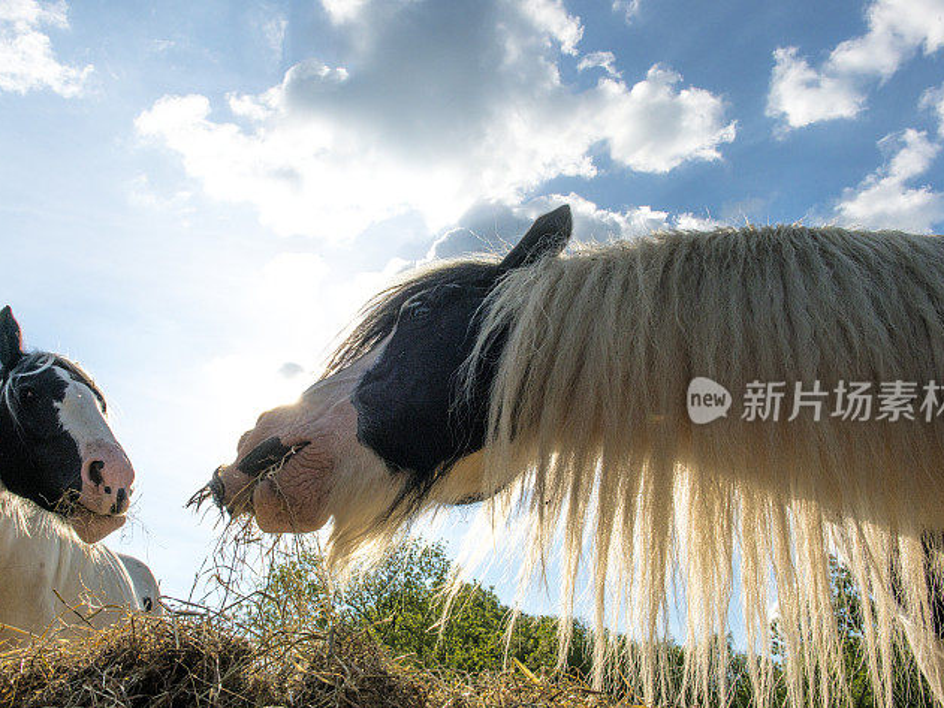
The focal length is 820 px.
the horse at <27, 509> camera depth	2.27 m.
